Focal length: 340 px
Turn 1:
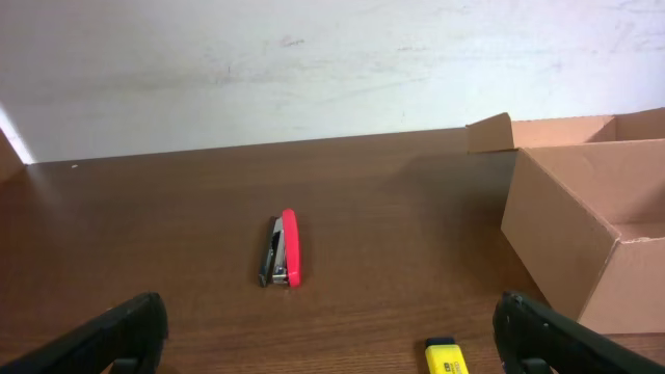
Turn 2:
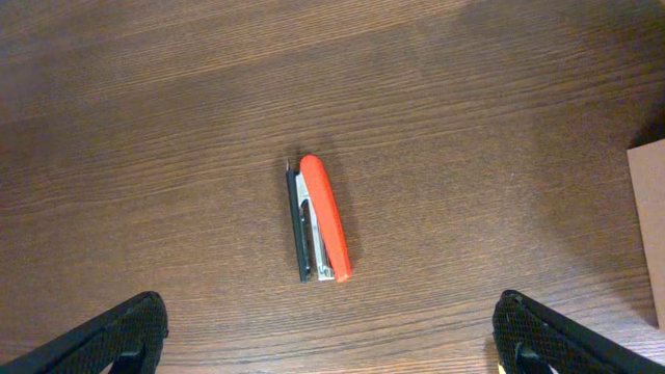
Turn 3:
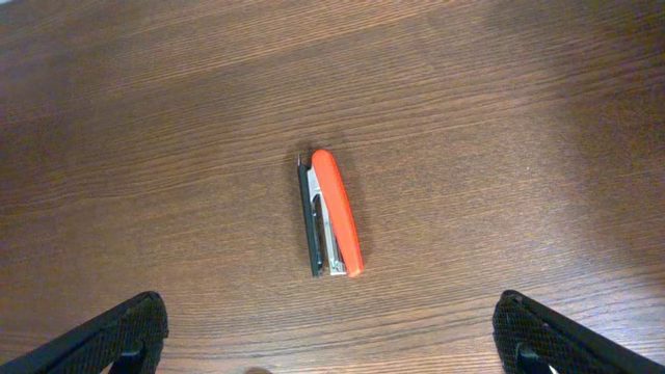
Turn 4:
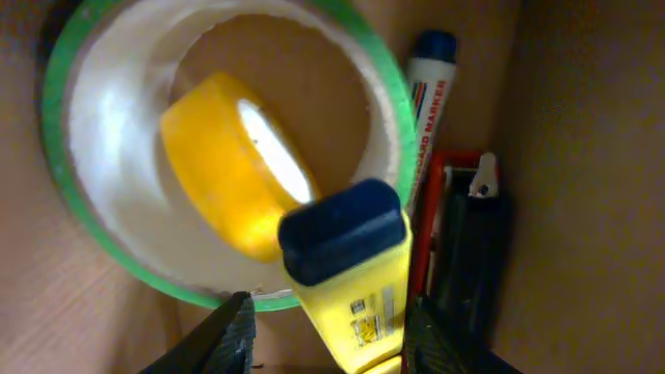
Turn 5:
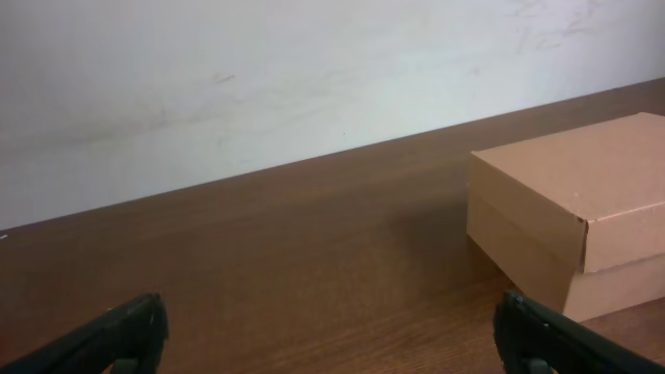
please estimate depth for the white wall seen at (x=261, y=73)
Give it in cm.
55.6
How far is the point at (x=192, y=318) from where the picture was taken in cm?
33.4
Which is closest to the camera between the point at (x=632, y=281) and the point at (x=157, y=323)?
point at (x=157, y=323)
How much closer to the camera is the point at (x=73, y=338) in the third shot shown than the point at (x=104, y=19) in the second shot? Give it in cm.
28.7
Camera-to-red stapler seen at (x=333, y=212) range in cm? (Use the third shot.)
27.0
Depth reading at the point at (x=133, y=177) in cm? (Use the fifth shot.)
58.9
